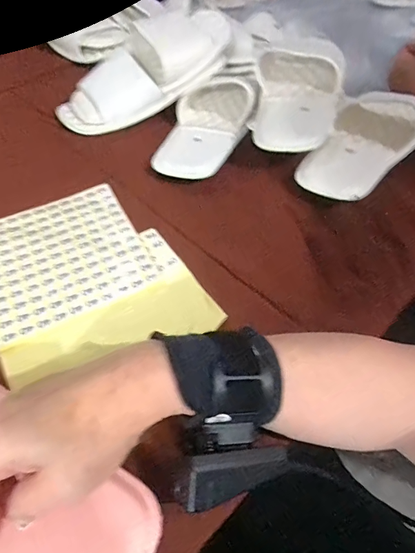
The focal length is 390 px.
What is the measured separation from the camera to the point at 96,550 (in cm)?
21.6

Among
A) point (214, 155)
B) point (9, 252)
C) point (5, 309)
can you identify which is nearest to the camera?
point (5, 309)

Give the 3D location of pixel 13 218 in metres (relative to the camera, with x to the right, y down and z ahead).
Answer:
(-0.201, -0.060, 0.402)

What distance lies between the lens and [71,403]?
0.193 meters

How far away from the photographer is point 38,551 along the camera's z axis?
21.5 centimetres

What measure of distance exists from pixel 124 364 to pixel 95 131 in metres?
0.386

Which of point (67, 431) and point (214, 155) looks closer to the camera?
point (67, 431)

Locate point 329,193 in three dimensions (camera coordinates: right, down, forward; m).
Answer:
(0.120, -0.082, 0.381)

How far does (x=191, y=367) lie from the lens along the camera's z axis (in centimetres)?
21.5

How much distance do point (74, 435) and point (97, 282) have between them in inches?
7.03

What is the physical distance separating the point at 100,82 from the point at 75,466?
471 millimetres

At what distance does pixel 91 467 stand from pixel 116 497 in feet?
0.164

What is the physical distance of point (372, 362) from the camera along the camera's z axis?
0.285 meters

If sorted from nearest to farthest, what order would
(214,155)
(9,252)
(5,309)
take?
(5,309) → (9,252) → (214,155)

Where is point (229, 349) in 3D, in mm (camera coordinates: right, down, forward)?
(13, 42, 225)

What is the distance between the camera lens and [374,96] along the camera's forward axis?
1.617 feet

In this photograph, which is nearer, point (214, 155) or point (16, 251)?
point (16, 251)

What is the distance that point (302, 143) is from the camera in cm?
41.8

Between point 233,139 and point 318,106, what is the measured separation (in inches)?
4.02

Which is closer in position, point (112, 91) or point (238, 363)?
point (238, 363)

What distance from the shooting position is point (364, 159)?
41.2 cm

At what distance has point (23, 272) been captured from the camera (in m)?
0.358

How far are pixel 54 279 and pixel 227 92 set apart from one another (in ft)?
1.208
